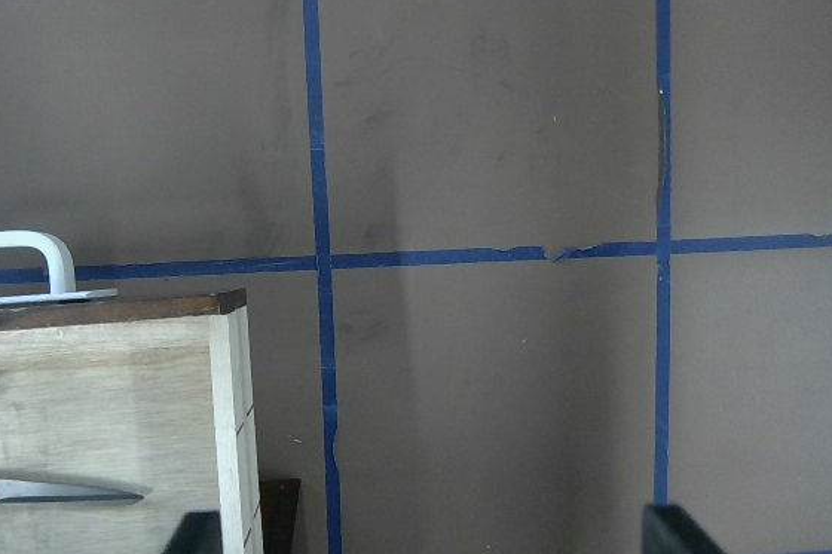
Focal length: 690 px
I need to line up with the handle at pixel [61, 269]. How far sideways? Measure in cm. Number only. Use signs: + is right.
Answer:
-16.0
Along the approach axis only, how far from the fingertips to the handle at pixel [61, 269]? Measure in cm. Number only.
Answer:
16.7
